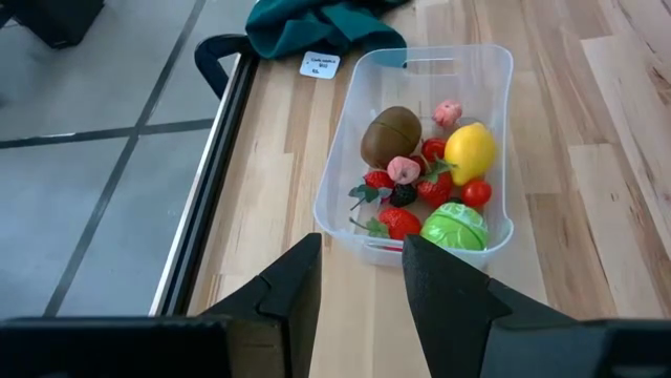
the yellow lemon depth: 0.288m
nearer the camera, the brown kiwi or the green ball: the green ball
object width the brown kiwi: 0.063m
